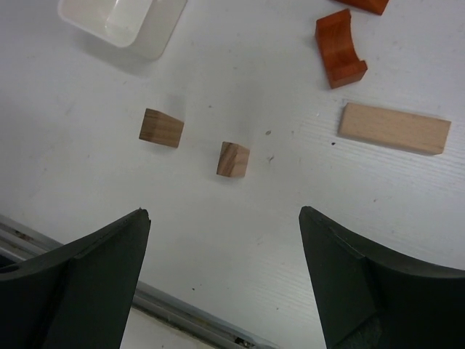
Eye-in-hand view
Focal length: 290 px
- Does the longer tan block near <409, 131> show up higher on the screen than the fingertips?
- Yes.
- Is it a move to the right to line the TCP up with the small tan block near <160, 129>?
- No.
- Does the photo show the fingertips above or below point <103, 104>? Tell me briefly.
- The fingertips appear below point <103, 104> in the photo.
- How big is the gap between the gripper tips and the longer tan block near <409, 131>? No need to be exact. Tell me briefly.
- Around 204 millimetres to the longer tan block near <409, 131>.
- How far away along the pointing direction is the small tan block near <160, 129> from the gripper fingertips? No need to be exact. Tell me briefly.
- The small tan block near <160, 129> is 130 millimetres ahead.
